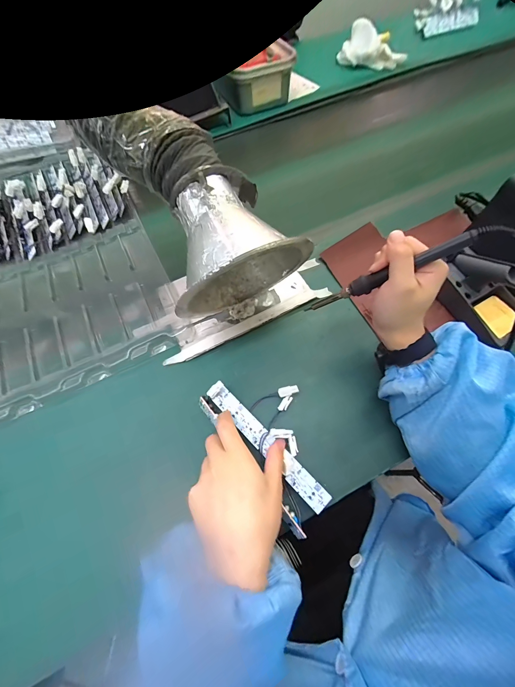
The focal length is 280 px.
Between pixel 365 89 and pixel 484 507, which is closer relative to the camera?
pixel 484 507

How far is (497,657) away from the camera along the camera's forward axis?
0.22m

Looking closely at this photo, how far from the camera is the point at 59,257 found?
495 mm

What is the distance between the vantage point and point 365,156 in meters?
0.60

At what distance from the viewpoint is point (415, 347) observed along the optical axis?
308 mm

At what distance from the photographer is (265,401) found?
407 mm

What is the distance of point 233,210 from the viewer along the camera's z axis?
11.87 inches

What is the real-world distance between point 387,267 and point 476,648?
0.34 meters

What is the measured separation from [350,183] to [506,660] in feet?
2.43

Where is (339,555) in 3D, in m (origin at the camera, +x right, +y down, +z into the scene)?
(0.150, 0.390, 0.514)

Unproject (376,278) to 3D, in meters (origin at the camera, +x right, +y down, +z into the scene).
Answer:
(0.127, -0.069, 0.298)

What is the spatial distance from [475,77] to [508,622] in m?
1.38

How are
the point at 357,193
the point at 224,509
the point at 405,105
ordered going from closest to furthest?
the point at 224,509 < the point at 357,193 < the point at 405,105

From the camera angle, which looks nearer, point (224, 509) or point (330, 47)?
point (224, 509)

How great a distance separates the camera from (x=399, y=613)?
0.30 metres

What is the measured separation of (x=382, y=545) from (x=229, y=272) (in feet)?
1.46

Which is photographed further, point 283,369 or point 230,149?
point 230,149

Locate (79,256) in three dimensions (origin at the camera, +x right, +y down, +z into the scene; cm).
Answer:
(-31.4, -15.3, 49.2)

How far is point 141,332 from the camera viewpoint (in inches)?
16.56

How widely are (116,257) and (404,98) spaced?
0.91 m

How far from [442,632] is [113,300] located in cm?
55.2

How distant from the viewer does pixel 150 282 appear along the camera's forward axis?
45.6cm

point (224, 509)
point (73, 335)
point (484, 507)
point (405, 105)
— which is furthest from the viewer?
point (405, 105)
